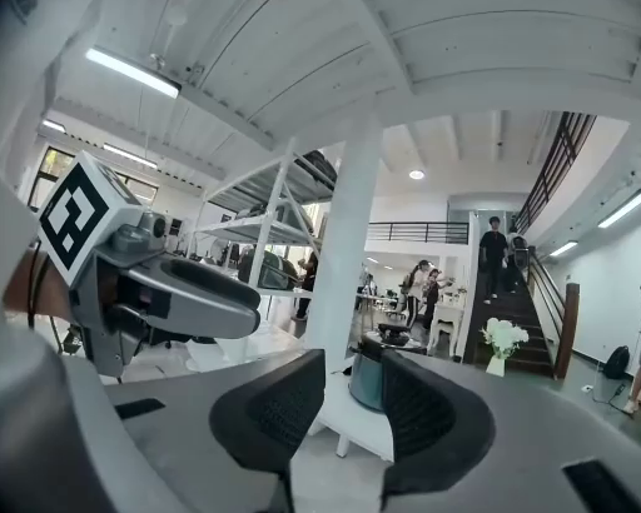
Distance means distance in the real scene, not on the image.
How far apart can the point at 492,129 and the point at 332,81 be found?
5901mm

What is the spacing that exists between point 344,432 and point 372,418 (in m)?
0.10

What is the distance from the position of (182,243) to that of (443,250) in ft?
26.78

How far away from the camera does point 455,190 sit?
5745 millimetres

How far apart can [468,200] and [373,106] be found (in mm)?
6821

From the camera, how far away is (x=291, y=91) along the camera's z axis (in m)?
1.62

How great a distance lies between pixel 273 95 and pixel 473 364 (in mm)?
4207

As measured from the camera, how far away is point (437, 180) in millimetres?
6241

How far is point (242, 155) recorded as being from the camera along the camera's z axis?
307.9 cm

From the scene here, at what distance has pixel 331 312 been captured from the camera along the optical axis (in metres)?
1.23

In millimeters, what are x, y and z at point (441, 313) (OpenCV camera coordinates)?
(1888, 916, 2547)

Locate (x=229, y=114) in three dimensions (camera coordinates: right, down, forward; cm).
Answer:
(-119.1, -175.6, 198.9)

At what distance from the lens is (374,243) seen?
7.46 meters

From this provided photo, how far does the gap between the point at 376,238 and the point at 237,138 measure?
615.6cm

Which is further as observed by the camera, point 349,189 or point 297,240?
point 297,240

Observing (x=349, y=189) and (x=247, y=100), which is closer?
(x=349, y=189)

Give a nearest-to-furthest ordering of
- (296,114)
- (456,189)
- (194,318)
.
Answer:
(194,318)
(296,114)
(456,189)

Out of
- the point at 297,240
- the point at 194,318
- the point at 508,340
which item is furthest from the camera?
the point at 297,240

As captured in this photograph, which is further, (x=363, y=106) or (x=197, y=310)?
(x=363, y=106)

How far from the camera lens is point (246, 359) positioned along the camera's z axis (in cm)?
104.9

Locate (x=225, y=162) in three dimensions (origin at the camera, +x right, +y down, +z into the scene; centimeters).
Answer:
(-188.2, -181.9, 337.7)

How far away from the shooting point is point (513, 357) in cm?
162.2

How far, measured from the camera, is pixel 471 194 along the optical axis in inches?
217.96
